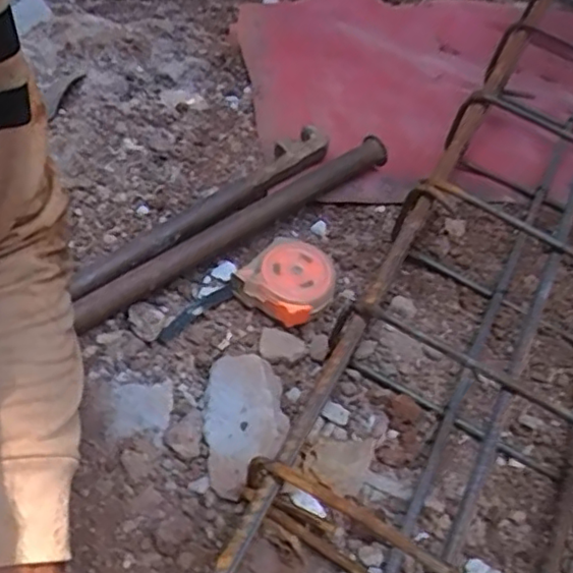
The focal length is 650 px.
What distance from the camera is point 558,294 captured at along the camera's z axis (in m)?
0.655

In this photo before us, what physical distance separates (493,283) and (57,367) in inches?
17.76

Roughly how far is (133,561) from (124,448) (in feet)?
0.273

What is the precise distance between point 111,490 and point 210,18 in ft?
3.370

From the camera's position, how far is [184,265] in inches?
23.69

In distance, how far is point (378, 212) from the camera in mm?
695

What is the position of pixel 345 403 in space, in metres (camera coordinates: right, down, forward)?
(0.050, 0.100, 0.551)

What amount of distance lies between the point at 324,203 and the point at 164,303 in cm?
21.4

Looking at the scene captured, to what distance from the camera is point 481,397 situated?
0.582m

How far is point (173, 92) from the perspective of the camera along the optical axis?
2.717 ft

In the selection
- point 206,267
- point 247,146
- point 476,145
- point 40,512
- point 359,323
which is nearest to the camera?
point 40,512

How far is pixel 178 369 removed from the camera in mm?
558

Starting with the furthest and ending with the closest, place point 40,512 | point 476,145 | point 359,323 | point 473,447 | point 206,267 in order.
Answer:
point 476,145 → point 206,267 → point 473,447 → point 359,323 → point 40,512

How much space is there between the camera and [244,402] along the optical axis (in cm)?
52.5

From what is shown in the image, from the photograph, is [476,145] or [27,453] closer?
[27,453]

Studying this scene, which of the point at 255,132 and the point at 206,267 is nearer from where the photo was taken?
the point at 206,267

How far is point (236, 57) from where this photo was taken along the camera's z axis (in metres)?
0.899

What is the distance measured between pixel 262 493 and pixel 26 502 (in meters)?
0.140

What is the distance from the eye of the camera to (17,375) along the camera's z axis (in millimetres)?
330

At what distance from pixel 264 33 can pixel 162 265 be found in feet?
1.858

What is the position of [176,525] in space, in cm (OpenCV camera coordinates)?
(-8.2, 17.7, 48.1)

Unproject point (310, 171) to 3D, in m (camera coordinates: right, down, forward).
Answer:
(0.026, -0.124, 0.697)

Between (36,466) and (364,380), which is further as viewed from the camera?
(364,380)
